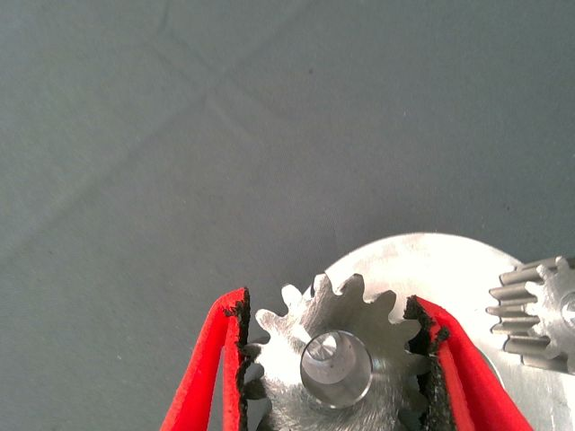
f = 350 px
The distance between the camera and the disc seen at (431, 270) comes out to 14.9 centimeters.
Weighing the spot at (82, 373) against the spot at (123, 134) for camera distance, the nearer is the spot at (82, 373).
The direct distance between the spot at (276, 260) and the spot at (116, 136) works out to 10.7 centimeters.
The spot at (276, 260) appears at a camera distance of 16.1 centimeters.
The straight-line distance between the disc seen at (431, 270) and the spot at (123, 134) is 16.5 centimeters.
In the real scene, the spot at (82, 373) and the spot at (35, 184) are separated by 9.7 centimeters, point to point.
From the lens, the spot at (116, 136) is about 18.1 centimeters away.
